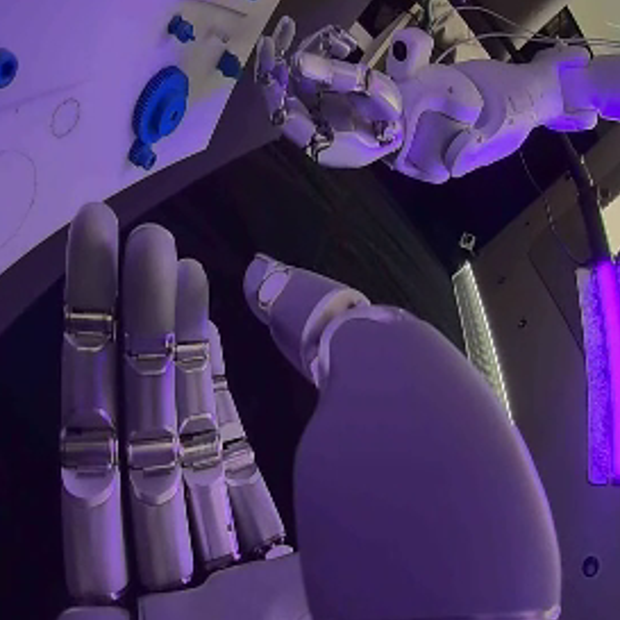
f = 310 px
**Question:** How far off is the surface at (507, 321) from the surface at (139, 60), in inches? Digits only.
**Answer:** 89.5

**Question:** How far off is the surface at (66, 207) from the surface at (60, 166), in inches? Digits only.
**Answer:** 1.6

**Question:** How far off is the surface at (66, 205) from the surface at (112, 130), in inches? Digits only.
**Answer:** 2.4

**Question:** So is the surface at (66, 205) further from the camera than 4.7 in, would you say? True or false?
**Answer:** True

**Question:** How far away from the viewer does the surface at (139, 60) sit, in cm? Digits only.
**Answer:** 18.7

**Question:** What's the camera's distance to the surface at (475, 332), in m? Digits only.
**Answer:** 2.088

